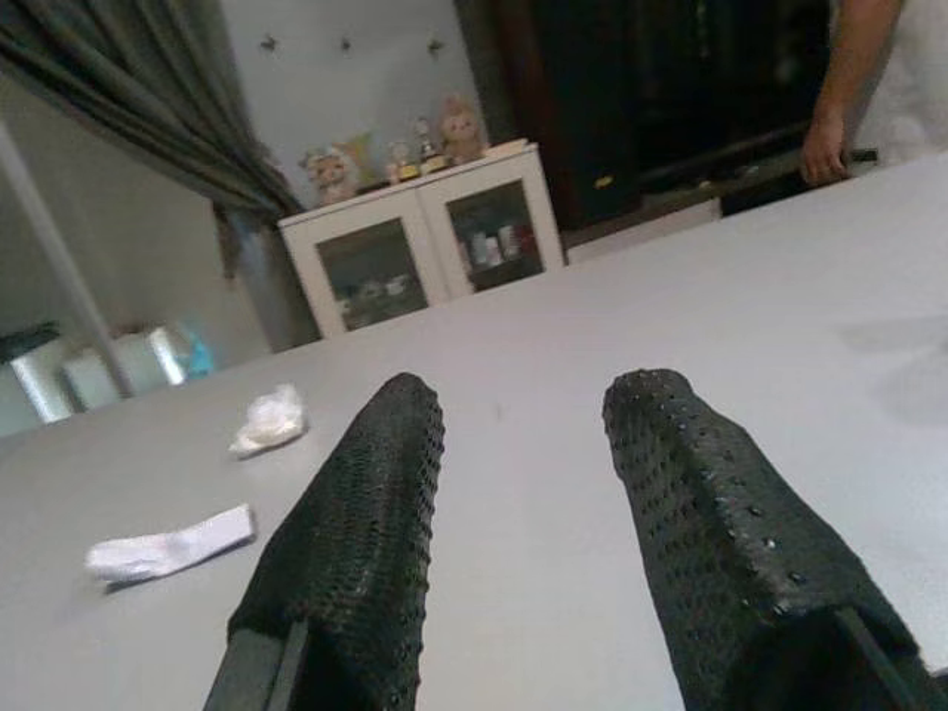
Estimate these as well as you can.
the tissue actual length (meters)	0.06
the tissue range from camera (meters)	0.50
